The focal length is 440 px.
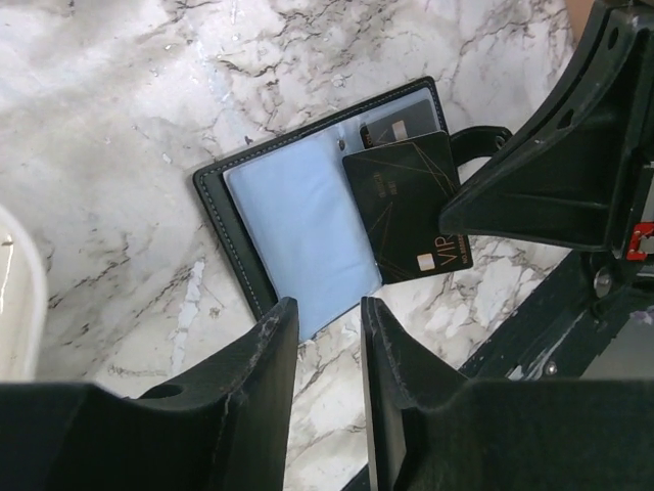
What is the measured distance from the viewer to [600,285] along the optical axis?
0.396 metres

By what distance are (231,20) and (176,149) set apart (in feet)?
0.213

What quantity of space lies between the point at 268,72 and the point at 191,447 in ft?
0.649

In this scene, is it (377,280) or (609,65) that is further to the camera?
(377,280)

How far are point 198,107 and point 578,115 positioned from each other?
162mm

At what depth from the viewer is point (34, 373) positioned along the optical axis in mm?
183

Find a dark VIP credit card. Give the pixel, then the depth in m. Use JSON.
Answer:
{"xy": [410, 203], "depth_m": 0.239}

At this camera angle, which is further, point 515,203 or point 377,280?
point 377,280

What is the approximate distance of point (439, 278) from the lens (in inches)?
11.63

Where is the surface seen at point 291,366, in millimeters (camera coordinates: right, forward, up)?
(-10, 122, -33)

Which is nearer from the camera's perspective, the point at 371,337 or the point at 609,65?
the point at 371,337

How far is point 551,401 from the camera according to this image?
0.106ft

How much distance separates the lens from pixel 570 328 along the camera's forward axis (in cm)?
38.5

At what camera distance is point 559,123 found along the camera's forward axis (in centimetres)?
18.3

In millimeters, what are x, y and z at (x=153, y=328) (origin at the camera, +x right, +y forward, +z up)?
(-78, 204, -38)

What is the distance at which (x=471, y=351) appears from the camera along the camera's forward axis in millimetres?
322

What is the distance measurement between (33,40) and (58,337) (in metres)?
0.114

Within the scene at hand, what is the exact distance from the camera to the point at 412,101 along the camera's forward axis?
0.253 metres
